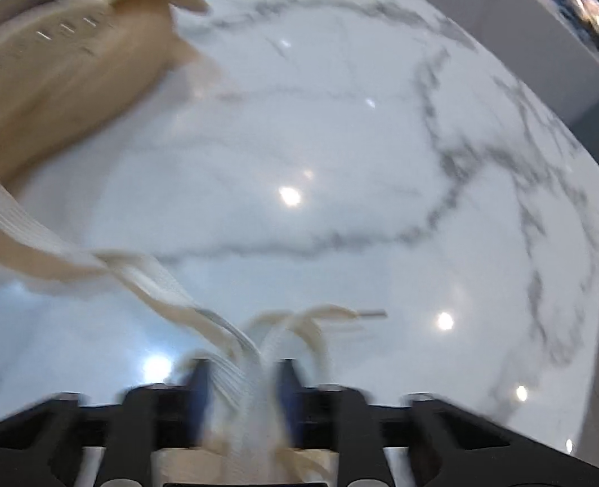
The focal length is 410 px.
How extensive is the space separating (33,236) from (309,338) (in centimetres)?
14.8

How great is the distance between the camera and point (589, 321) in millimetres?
319

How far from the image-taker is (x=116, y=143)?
21.9 centimetres

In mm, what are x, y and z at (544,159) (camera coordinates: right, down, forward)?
(257, -89, 381)

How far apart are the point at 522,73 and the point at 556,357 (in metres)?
1.28

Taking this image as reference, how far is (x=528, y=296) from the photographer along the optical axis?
293mm

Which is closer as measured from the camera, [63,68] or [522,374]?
[63,68]

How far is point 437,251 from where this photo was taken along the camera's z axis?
0.891 ft

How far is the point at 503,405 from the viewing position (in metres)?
0.25

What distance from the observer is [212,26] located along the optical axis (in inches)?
11.19

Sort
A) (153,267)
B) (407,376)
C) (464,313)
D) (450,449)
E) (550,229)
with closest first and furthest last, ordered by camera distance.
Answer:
(450,449) < (153,267) < (407,376) < (464,313) < (550,229)

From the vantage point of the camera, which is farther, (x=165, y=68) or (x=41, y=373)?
(x=165, y=68)

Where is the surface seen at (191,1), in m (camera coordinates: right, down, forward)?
(-0.058, -0.144, 0.214)

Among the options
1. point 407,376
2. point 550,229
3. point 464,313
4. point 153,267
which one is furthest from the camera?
point 550,229

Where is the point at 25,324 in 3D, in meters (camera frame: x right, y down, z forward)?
(-0.128, 0.037, 0.166)

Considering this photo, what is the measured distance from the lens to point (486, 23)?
3.860ft

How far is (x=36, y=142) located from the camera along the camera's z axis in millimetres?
176

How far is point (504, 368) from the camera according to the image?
259mm

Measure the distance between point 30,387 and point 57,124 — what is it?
129 millimetres

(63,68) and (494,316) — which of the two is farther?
(494,316)

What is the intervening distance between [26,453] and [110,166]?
0.614ft

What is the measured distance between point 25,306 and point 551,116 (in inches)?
21.50

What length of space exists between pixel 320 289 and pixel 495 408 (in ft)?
0.48
